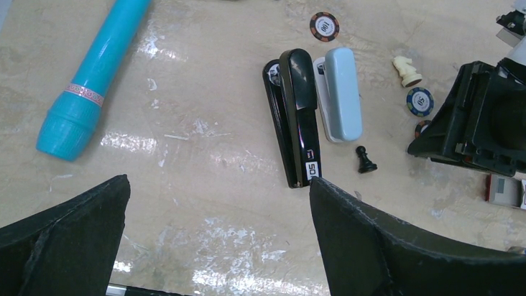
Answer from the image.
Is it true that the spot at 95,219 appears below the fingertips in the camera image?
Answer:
yes
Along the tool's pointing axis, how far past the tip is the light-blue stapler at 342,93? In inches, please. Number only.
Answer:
6.8
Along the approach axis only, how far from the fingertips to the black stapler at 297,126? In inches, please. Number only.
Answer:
5.3
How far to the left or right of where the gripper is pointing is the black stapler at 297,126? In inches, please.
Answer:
2.8 to the right
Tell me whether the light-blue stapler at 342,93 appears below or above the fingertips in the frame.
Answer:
above
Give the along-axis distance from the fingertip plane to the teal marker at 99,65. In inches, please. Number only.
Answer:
6.8
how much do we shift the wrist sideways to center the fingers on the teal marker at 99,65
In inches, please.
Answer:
5.0 to the left
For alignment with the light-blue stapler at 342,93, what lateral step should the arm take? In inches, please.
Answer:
4.9 to the right
